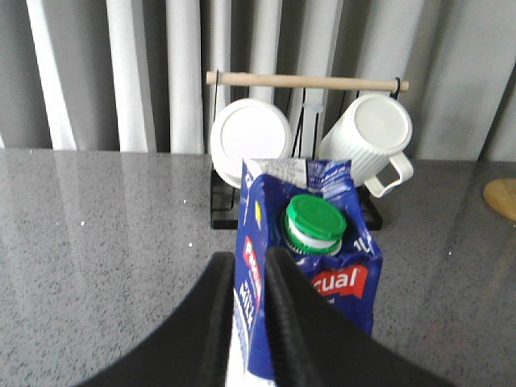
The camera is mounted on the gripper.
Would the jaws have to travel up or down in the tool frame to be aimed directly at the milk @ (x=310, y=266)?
down

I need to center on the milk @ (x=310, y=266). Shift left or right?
right

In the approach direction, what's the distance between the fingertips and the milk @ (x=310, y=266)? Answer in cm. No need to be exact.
6

